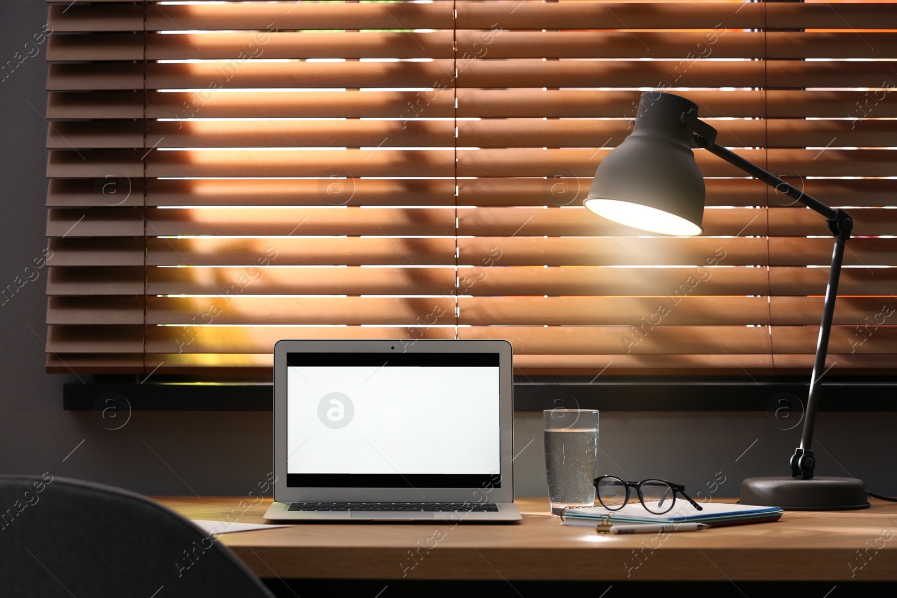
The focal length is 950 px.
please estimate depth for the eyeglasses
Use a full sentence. The eyeglasses appears at a camera distance of 1.23m.
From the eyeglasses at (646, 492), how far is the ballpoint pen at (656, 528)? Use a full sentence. The estimated distance from the ballpoint pen at (656, 528) to the eyeglasses at (646, 492) is 0.12m.
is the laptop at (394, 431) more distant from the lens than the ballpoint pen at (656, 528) yes
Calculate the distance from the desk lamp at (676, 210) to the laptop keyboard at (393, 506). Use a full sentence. The distance separating the desk lamp at (676, 210) and the laptop keyboard at (393, 506) is roughly 0.55m.
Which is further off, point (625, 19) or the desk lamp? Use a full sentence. Between the desk lamp and point (625, 19), the one that lies farther from the camera is point (625, 19).
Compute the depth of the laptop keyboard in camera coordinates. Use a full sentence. In this image, the depth of the laptop keyboard is roughly 1.27m.
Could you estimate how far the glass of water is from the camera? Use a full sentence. The depth of the glass of water is 1.30m.
